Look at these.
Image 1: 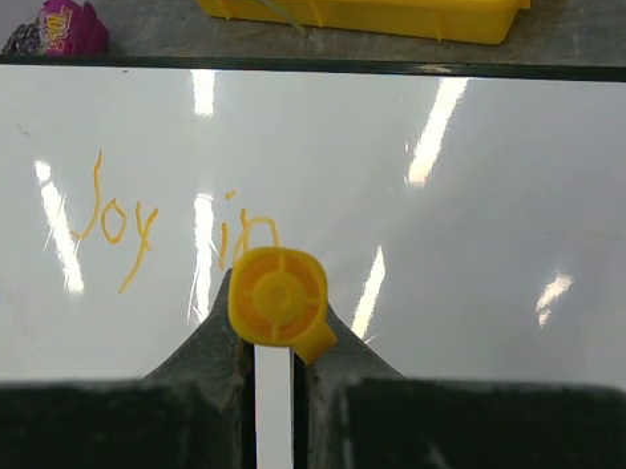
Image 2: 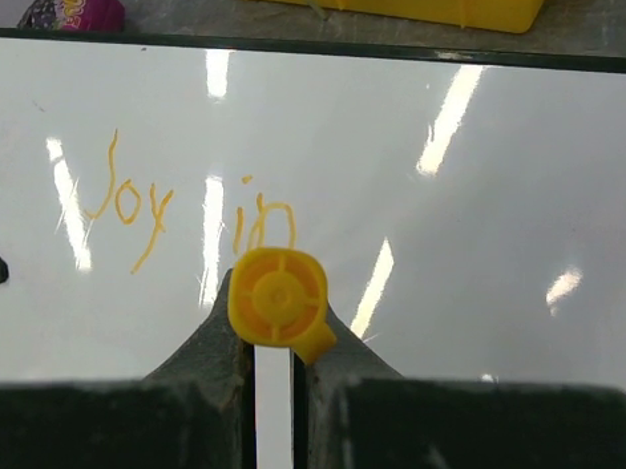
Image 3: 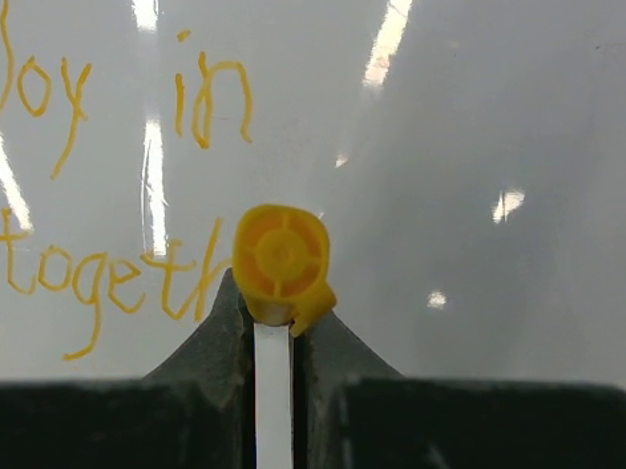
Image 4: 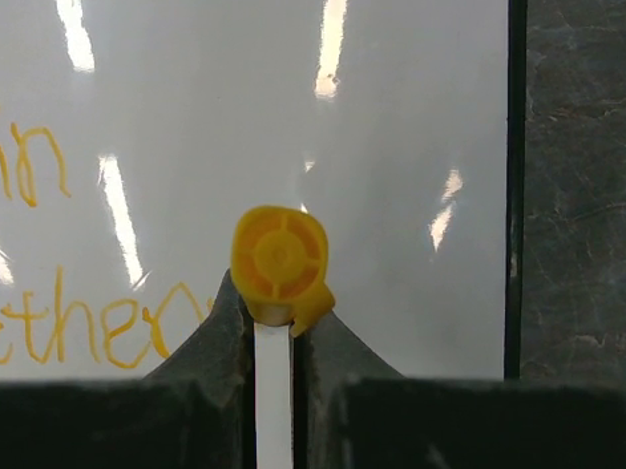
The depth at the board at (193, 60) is 19.3 centimeters.
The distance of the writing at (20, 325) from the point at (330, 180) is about 16.8 centimeters.
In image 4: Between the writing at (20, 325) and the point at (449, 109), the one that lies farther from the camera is the writing at (20, 325).
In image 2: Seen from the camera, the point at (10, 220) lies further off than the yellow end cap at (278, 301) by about 22.4 centimeters.
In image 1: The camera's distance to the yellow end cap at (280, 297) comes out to 8.3 centimeters.
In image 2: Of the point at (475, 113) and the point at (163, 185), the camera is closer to the point at (475, 113).
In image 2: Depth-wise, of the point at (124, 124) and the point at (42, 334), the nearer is the point at (124, 124).
